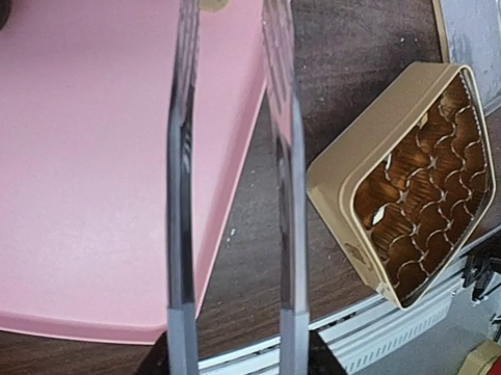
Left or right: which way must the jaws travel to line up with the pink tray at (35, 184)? Left.
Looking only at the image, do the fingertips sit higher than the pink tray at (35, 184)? No.
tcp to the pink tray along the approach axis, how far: Around 0.110 m.
